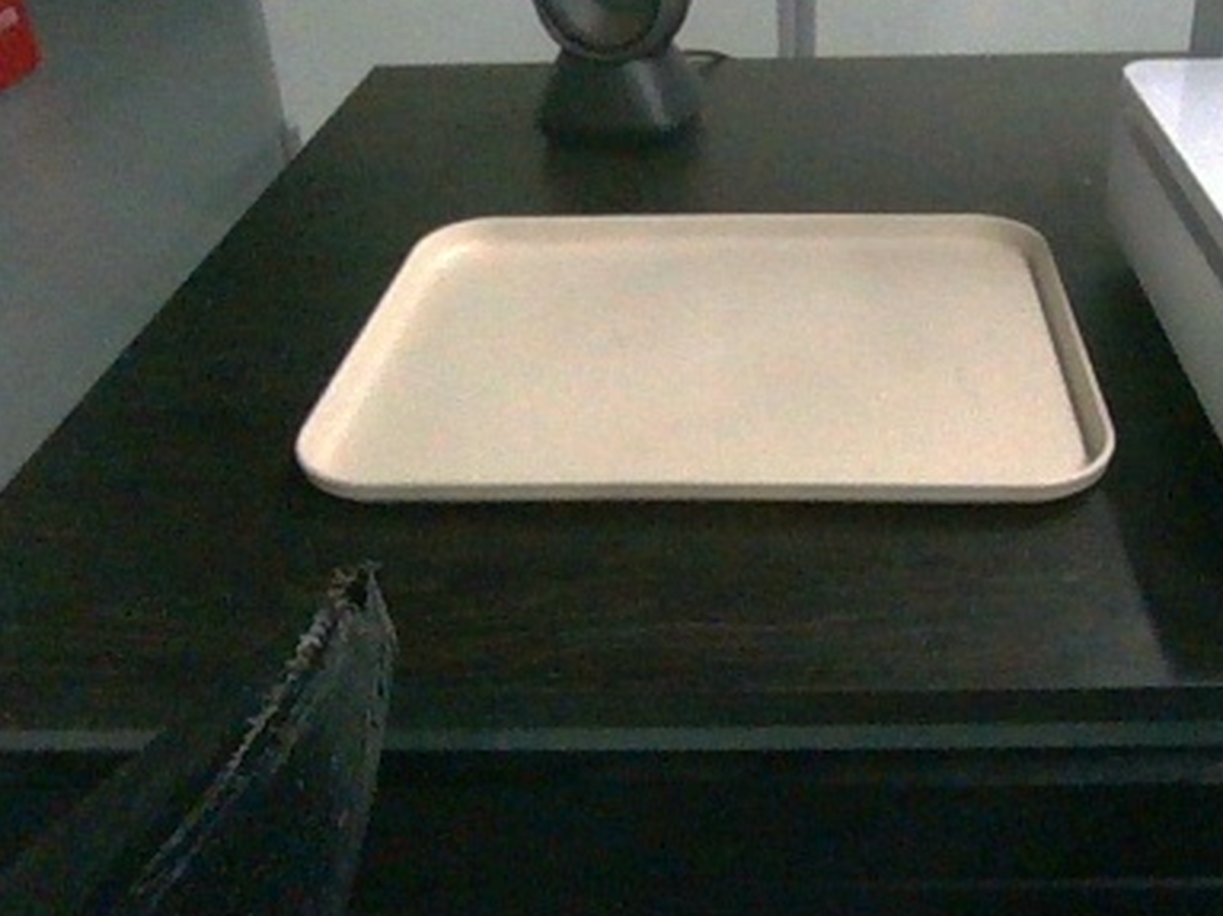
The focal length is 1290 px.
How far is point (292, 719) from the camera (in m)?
0.083
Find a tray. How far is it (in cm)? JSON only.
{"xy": [547, 359], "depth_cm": 54.9}
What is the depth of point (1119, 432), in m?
0.493
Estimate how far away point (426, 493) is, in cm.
46.4
